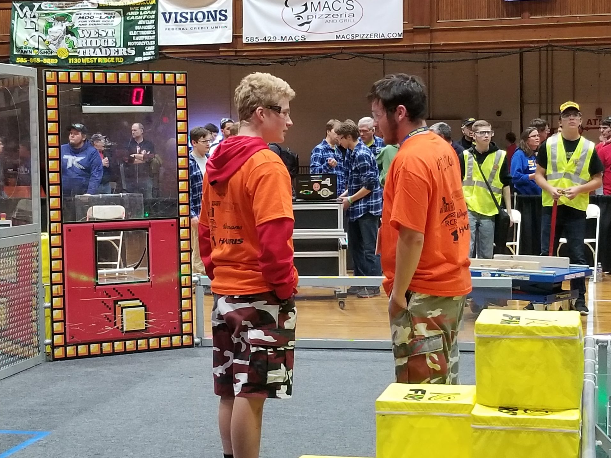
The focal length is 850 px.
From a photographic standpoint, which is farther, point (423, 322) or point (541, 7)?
point (541, 7)

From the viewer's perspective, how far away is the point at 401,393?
2.61 metres

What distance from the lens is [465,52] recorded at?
43.8 ft

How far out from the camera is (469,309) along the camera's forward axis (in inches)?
244

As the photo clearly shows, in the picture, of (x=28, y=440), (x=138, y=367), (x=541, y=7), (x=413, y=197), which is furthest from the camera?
(x=541, y=7)

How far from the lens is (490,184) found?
7375 millimetres

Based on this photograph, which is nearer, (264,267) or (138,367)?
(264,267)

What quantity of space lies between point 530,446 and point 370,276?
4.52 meters

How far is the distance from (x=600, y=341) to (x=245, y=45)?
9.85m

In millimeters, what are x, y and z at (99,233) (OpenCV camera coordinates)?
(-1445, 32, 6034)

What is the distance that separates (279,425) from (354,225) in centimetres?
421

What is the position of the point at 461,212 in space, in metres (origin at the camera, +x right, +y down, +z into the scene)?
(0.57, -0.06, 3.10)

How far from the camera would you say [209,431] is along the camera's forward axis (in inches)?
167

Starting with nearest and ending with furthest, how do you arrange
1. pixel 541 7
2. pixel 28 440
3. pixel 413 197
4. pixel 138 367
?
pixel 413 197 < pixel 28 440 < pixel 138 367 < pixel 541 7

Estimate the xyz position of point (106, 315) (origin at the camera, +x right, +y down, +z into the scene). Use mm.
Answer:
(-1412, 610, 6092)

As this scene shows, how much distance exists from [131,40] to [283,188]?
10110mm

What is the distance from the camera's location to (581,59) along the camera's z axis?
1565 centimetres

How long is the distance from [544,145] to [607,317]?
5.04 ft

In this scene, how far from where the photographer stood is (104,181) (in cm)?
604

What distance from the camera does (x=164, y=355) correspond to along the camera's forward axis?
6.11m

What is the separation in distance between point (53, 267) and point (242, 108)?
3286 millimetres

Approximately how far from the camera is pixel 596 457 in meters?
2.58

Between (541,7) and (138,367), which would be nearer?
(138,367)
